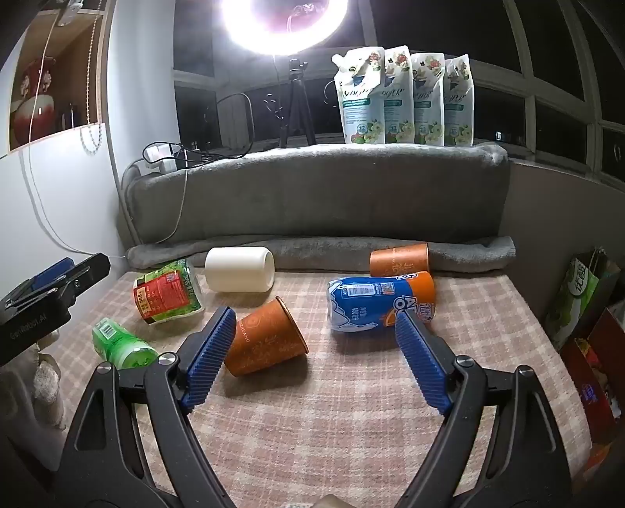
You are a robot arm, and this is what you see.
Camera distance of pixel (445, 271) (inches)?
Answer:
14.5 inches.
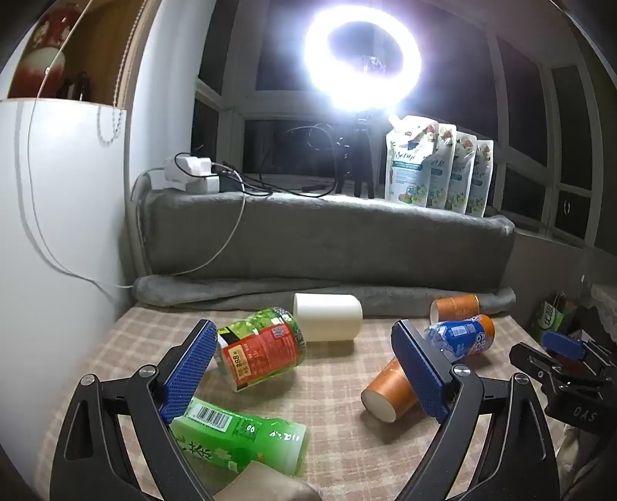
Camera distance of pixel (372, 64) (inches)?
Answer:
15.8 inches.
